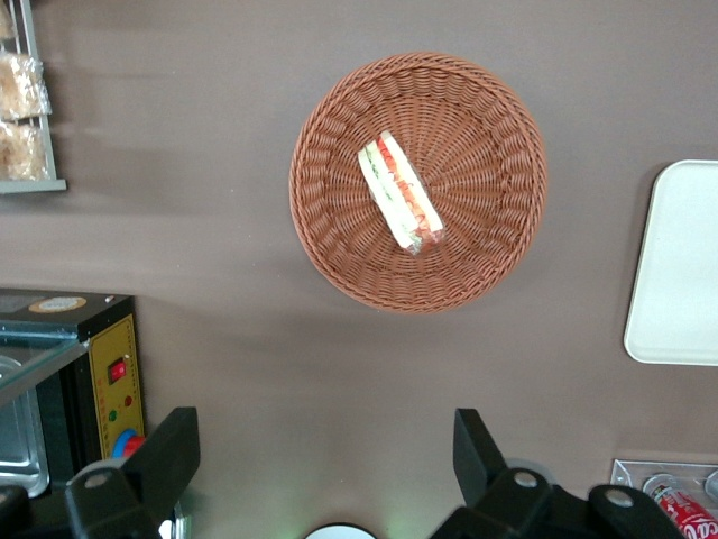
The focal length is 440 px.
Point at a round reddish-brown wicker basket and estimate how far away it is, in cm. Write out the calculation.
Position in the image: (337, 135)
Opposite edges: (417, 53), (417, 312)
Size in the image = 312 - 53 = 259 px
Physical size ≈ 28.9 cm
Depth = focal length · physical size / size in the image = 440 · 28.9 / 259 = 49.1 cm
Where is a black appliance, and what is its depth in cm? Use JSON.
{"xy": [67, 383], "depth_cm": 50.0}
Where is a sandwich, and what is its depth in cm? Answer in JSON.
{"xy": [398, 194], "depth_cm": 45.6}
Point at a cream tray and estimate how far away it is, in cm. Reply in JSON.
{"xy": [678, 270], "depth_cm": 55.8}
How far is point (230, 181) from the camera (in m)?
0.556
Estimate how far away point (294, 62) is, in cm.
51.8
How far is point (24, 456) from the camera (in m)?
0.532
